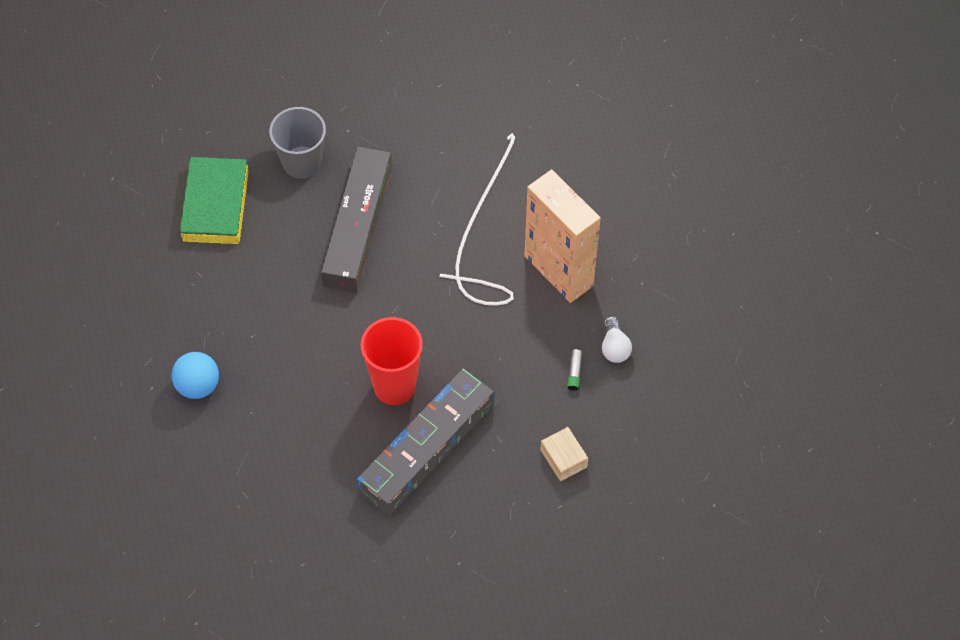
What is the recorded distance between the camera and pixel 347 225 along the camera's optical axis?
2.569 m

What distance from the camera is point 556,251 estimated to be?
249.4 cm

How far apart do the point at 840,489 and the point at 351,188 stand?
0.715 m

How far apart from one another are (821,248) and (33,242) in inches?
39.42

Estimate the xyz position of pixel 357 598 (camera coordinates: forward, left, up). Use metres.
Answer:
(2.373, 0.142, -0.323)

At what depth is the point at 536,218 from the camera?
8.147ft

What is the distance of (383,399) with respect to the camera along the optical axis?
248.3cm

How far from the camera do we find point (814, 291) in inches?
101.14

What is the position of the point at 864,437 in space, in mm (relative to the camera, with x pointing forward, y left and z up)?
(2473, -465, -142)

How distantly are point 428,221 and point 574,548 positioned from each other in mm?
482

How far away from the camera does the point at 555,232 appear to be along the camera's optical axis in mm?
2461

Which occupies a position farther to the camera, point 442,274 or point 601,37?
point 601,37

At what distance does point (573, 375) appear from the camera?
8.188 feet

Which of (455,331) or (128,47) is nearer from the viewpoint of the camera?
(455,331)

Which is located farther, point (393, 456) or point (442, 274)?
point (442, 274)

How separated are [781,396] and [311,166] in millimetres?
664

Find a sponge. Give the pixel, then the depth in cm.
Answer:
[214,200], 259.9 cm

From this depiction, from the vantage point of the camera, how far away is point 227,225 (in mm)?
2581
